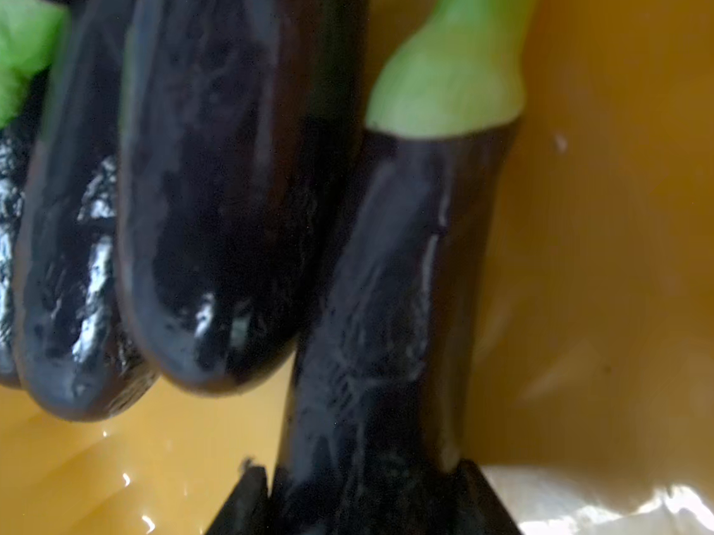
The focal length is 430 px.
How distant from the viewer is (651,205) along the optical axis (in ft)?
0.241

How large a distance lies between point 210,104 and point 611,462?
3.87 inches

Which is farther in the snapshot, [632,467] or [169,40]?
[632,467]

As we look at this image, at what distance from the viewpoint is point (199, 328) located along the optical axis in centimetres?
7.3

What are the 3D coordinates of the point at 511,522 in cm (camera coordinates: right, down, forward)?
(2.8, 4.2, 7.8)

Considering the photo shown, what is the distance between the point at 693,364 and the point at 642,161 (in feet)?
0.114

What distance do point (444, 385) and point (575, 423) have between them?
3.7cm

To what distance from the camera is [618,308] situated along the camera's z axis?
81 millimetres

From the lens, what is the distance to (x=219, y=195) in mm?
68

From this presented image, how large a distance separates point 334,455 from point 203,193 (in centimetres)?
4.5

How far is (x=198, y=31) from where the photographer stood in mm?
62

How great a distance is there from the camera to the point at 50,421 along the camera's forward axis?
0.581 ft

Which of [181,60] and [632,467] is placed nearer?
[181,60]

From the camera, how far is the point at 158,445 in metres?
0.181

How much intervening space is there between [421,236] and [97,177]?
2.78 inches

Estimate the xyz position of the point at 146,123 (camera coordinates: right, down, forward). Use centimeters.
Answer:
(-3.4, -2.2, 6.7)

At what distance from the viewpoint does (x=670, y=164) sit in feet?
0.232

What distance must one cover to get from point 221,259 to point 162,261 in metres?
0.010

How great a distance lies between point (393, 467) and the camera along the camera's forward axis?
0.070 meters

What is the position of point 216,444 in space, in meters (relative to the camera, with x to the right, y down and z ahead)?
(-0.052, 0.061, 0.158)

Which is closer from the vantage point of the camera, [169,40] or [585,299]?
[169,40]
